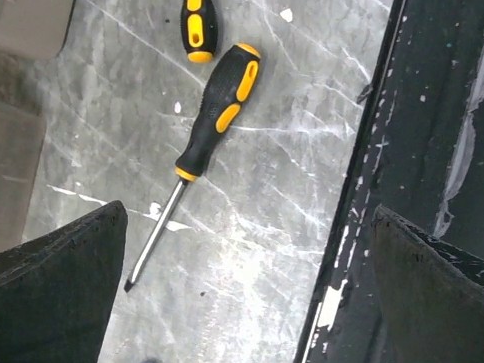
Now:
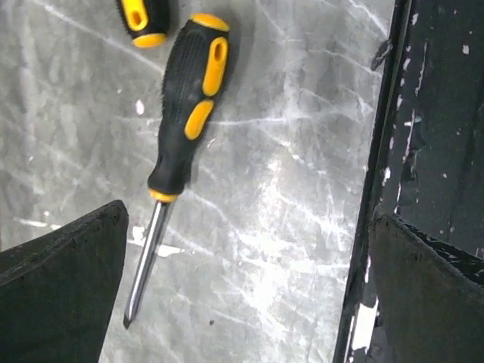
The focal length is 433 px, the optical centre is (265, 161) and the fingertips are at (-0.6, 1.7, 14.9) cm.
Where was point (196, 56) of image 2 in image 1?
[236, 70]
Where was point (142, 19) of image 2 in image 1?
[199, 40]
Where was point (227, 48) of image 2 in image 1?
[257, 70]
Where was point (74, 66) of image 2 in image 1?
[131, 69]
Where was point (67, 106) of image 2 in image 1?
[118, 99]
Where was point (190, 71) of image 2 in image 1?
[230, 80]
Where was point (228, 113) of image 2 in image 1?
[246, 121]
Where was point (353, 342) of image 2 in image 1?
[319, 320]
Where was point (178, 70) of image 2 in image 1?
[221, 78]
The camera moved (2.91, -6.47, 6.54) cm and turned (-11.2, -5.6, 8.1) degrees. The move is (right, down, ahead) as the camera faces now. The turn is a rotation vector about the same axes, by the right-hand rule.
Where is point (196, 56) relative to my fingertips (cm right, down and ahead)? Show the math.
Match in image 1: (236, 70)
Lens distortion: small
Without the rotation = (236, 70) rotated by (11.2, 5.6, -8.1) degrees = (258, -20)
Parallax in y = -20 − 56 = -76 px
Pixels from centre = -20 − 161 = -181 px
Depth = (focal length × move down − pixels from centre × move ahead) ÷ parallax = (433 × (-6.47) − (-181) × 6.54) ÷ (-76) = (-2801.51 − (-1183.74)) ÷ (-76) = -1617.77 ÷ (-76) = 21.3 cm
Right of the camera = (x − centre x) × depth ÷ focal length = (196 − 265) × 21.3 ÷ 433 = -3.4 cm
Down from the camera = (y − centre y) × depth ÷ focal length = (56 − 161) × 21.3 ÷ 433 = -5.2 cm
Offset = (right, down, depth) − fingertips = (-3.4, -5.2, 21.3) − (-0.6, 1.7, 14.9) = (-2.8, -6.9, 6.4) cm
Would closing now pinch that exact spot? no
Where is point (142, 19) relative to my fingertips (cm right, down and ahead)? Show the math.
Match in image 1: (199, 40)
Lens distortion: small
Without the rotation = (199, 40) rotated by (11.2, 5.6, -8.1) degrees = (215, -47)
Parallax in x = 215 − 142 = 73 px
Pixels from centre = 215 − 265 = -50 px
Depth = (focal length × move right − pixels from centre × move ahead) ÷ parallax = (433 × 2.91 − (-50) × 6.54) ÷ 73 = (1260.03 − (-327)) ÷ 73 = 1587.03 ÷ 73 = 21.7 cm
Right of the camera = (x − centre x) × depth ÷ focal length = (142 − 265) × 21.7 ÷ 433 = -6.2 cm
Down from the camera = (y − centre y) × depth ÷ focal length = (19 − 161) × 21.7 ÷ 433 = -7.1 cm
Offset = (right, down, depth) − fingertips = (-6.2, -7.1, 21.7) − (-0.6, 1.7, 14.9) = (-5.6, -8.8, 6.8) cm
Would closing now pinch that exact spot? no
